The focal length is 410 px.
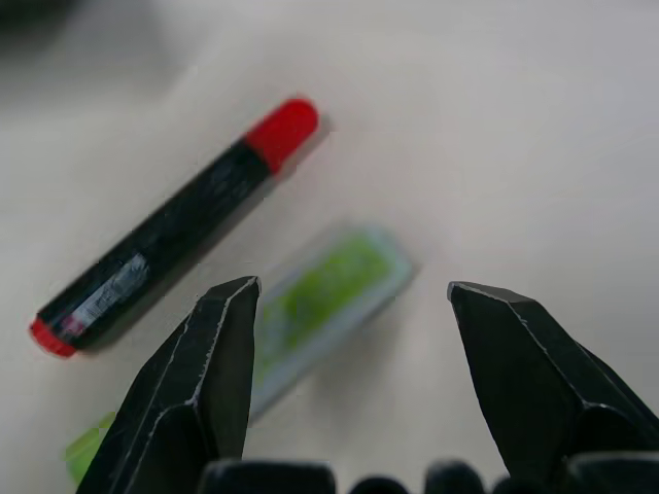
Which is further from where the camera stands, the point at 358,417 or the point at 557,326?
the point at 358,417

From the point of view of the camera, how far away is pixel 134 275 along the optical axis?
0.14 meters

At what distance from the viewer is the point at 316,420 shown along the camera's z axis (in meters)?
0.12

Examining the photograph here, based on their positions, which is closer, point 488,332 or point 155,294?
point 488,332

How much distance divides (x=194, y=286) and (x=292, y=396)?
0.05 meters

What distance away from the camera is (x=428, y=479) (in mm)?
51

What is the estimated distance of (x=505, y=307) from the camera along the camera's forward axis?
0.08m

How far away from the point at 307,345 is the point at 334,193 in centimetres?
5.9

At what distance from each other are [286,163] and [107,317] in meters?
0.09

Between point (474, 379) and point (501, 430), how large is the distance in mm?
15

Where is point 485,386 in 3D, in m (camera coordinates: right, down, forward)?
(0.034, 0.029, 0.085)

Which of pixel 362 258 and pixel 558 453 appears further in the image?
pixel 362 258

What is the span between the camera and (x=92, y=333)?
0.13 meters

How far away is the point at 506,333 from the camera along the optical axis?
0.251 ft

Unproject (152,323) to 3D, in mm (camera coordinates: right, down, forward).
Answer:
(-61, 27, 143)

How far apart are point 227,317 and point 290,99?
11.5 centimetres

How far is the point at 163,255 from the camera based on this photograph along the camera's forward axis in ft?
0.45

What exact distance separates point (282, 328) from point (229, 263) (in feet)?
0.11

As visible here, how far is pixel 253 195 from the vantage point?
0.16m

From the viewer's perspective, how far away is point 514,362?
73 mm

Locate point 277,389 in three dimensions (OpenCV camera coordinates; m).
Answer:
(-0.015, 0.045, 0.128)
